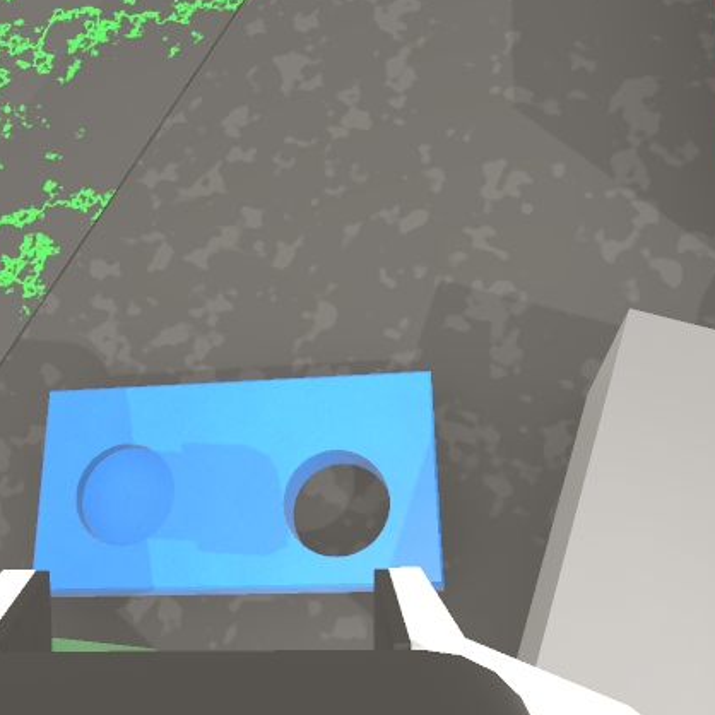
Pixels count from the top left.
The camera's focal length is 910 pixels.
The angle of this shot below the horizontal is 70 degrees.
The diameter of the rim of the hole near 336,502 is 2 cm.
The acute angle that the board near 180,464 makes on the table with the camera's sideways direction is 2 degrees.
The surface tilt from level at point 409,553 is 0 degrees.
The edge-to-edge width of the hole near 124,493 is 2 cm.
